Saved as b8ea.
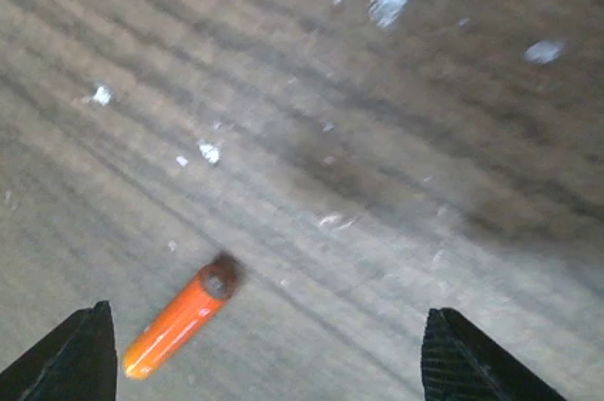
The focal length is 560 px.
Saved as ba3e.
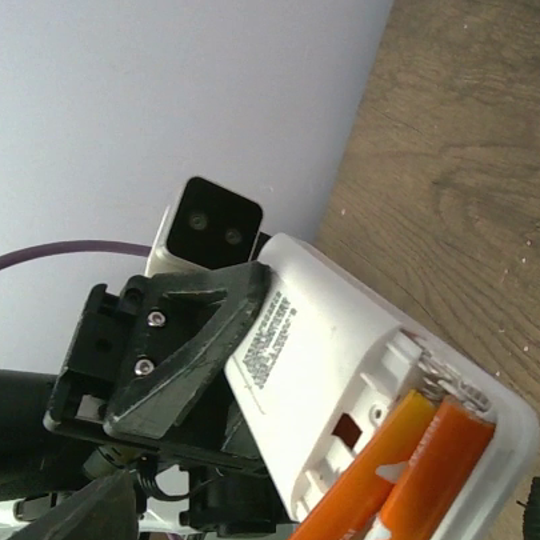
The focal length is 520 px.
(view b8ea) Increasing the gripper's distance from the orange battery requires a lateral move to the right.
